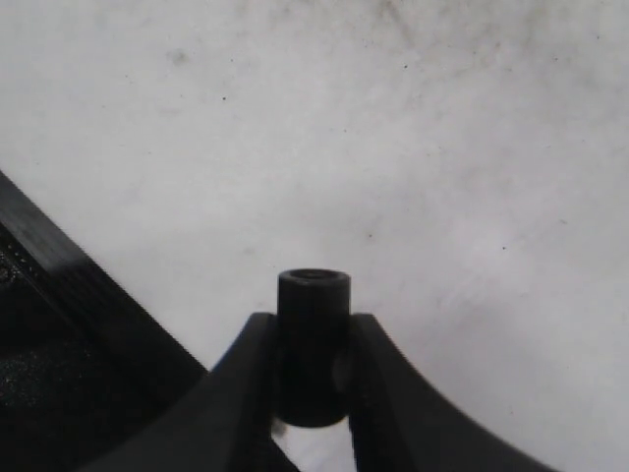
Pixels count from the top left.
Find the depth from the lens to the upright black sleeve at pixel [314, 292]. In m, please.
About 0.109 meters from the camera.

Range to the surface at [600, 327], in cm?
Around 30.6 centimeters.

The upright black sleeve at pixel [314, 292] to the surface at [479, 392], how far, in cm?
24.1 centimeters

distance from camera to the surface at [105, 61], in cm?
28.1 centimeters, roughly.

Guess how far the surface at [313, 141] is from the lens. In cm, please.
Estimated at 29.0 centimeters.

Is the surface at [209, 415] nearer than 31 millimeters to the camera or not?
No.

